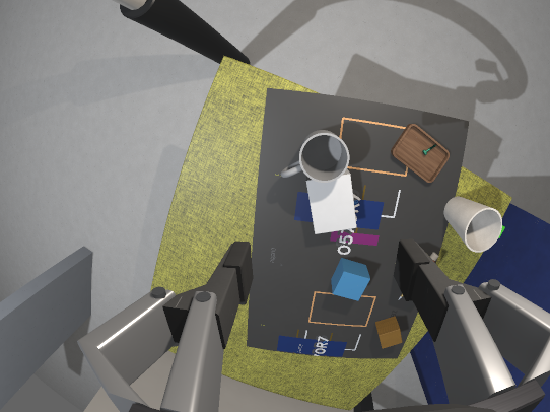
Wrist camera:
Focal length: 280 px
How far forward of the tool tip is the mug at (321, 157), along the tool axis?
a. 23.8cm
b. 36.0cm
b
What left-right shift would put the TCP in line with the box at (332, 204)?
a. 3.9cm to the right
b. 3.9cm to the left
a
distance from fingertips to the block at (350, 279)?
a. 73.0cm
b. 38.3cm
c. 264.6cm
d. 139.0cm
b
